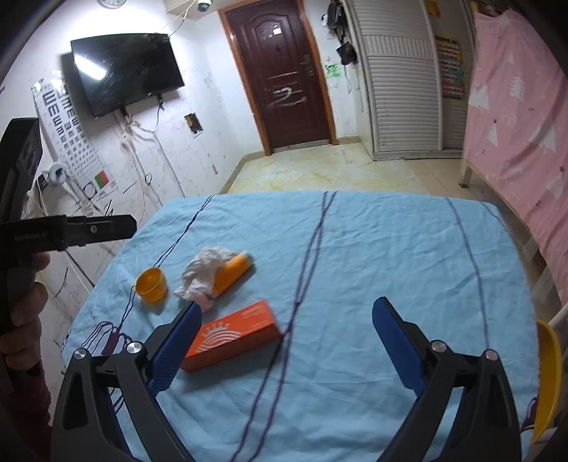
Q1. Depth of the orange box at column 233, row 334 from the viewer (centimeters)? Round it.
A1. 14

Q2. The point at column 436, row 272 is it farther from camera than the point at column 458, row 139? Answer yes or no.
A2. no

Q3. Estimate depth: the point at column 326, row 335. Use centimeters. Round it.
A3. 15

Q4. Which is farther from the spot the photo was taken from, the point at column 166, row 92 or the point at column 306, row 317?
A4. point at column 166, row 92

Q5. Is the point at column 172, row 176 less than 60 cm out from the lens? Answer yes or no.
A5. no

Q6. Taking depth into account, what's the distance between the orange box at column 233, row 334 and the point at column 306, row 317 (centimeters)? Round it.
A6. 6

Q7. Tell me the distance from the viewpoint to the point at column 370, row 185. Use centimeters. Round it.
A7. 161

